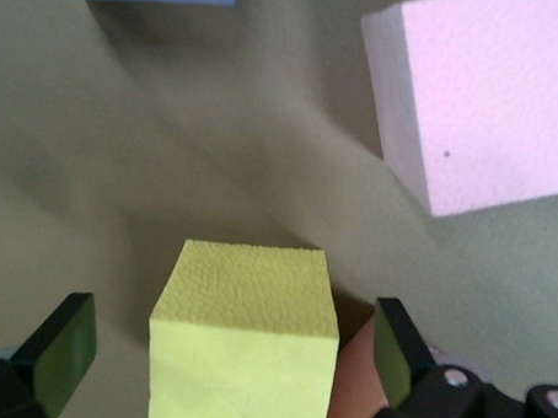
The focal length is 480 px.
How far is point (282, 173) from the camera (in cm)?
19.8
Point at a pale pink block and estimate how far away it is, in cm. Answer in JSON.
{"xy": [509, 92], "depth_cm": 12.6}
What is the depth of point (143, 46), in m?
0.19
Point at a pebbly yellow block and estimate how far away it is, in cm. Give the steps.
Location: (243, 330)
Edges: (150, 335), (337, 338)
Apparent size = √((337 - 150)² + (338 - 335)²) = 187 px
Physical size ≈ 5.8 cm
Depth = focal length · physical size / apparent size = 480 · 5.8 / 187 = 14.9 cm
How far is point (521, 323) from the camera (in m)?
0.21
